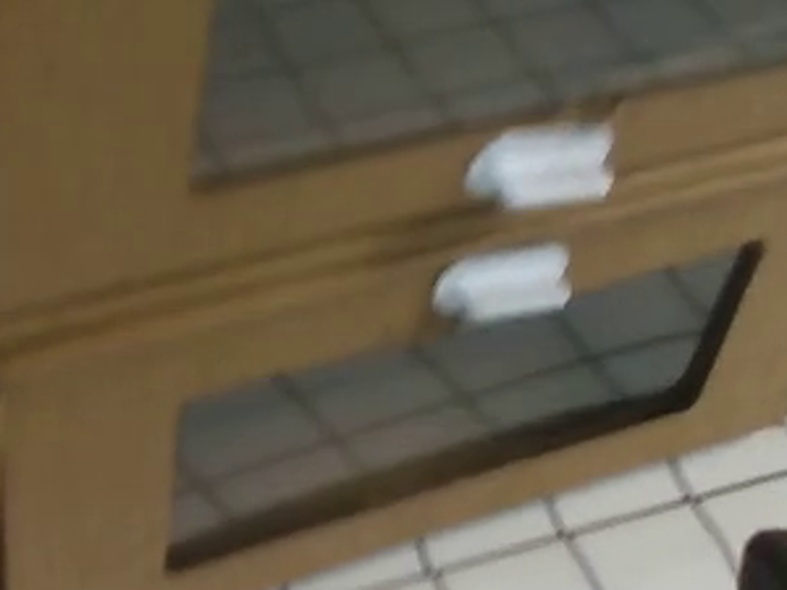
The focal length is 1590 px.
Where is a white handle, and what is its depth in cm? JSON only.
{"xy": [518, 281], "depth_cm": 39.2}
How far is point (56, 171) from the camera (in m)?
0.312
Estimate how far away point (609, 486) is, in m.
0.511
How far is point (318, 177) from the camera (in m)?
0.348
